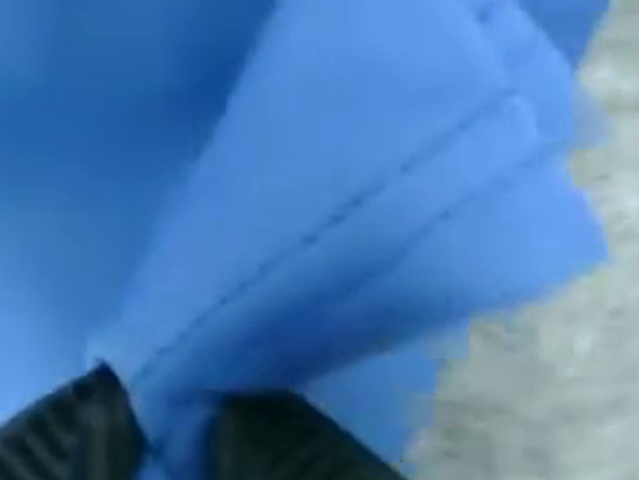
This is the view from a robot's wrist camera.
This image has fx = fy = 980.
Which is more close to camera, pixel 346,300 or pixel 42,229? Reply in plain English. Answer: The nearer to the camera, of pixel 346,300 and pixel 42,229, is pixel 346,300.
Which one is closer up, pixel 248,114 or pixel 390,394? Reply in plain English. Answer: From the camera's viewpoint, the closer of pixel 248,114 and pixel 390,394 is pixel 248,114.
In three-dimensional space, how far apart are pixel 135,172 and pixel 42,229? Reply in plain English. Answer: The distance from pixel 135,172 to pixel 42,229 is 1.8 centimetres.
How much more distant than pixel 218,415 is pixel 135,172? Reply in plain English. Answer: In this image, pixel 135,172 is behind pixel 218,415 by roughly 3.0 centimetres.
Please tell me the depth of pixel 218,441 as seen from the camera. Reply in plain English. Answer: Looking through the camera, pixel 218,441 is about 12.1 centimetres away.
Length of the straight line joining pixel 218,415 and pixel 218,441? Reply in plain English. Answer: The vector from pixel 218,415 to pixel 218,441 has a length of 0.4 centimetres.
